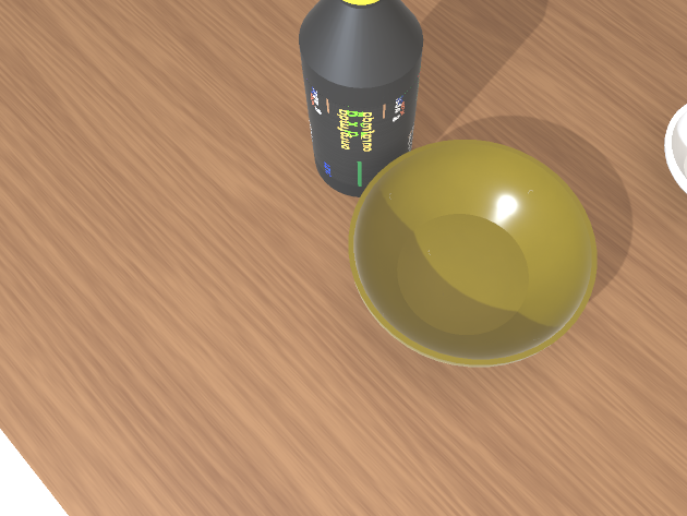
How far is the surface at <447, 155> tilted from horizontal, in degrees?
75°.

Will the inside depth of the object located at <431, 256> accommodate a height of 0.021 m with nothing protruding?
Yes.

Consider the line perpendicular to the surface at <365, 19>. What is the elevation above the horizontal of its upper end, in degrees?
34°.

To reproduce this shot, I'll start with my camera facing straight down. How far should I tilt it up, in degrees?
25°.

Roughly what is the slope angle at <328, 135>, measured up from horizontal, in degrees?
90°.

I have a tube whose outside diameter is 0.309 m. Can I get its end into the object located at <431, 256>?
No.

